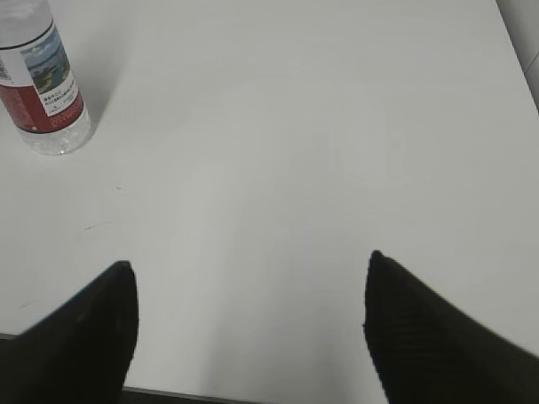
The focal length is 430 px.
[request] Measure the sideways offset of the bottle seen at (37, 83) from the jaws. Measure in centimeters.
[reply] 16.8 to the left
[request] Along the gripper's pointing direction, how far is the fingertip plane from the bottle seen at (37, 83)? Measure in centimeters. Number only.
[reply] 26.4
